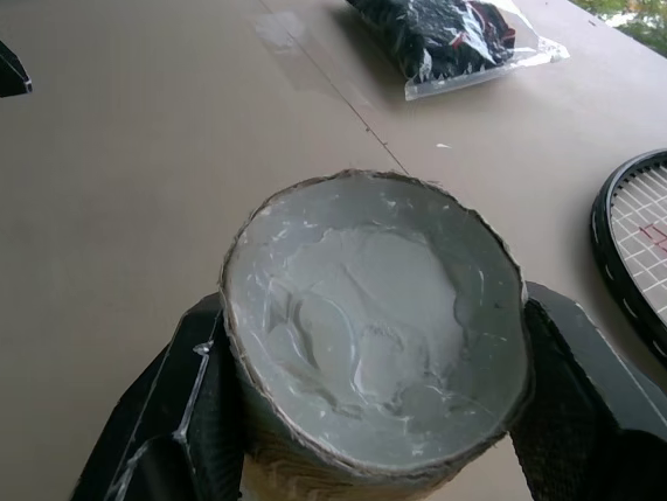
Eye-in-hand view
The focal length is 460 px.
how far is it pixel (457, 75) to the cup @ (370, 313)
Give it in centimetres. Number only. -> 38.9
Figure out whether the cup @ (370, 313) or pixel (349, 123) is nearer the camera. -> cup @ (370, 313)
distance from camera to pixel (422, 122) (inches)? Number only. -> 16.0
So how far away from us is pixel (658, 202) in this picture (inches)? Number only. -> 13.7
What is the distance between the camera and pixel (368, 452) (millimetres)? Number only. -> 65
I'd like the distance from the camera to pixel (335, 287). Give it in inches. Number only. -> 3.1
